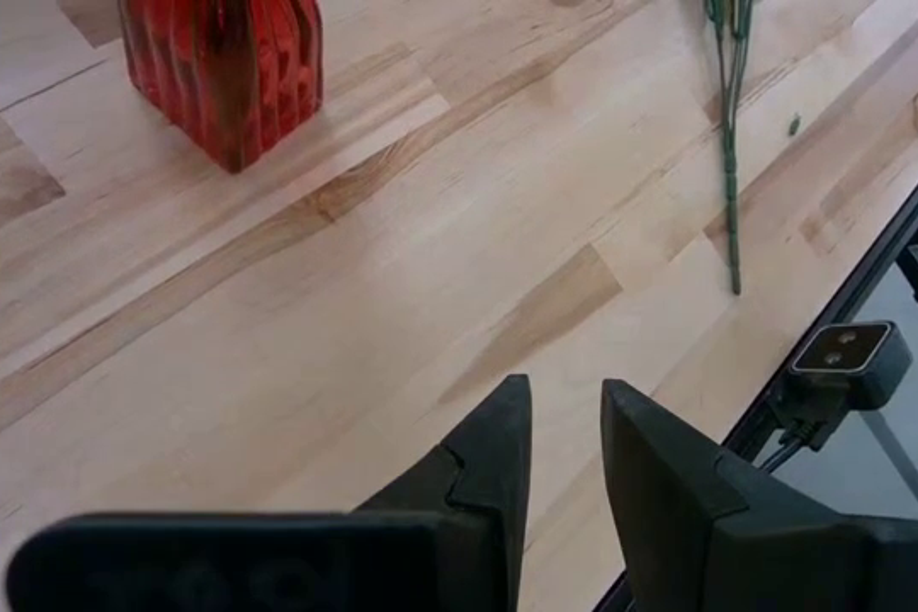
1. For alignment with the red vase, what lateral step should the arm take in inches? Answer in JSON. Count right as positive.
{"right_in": -4.3}
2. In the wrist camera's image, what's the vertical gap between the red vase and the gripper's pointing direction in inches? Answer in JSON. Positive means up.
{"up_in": 2.7}
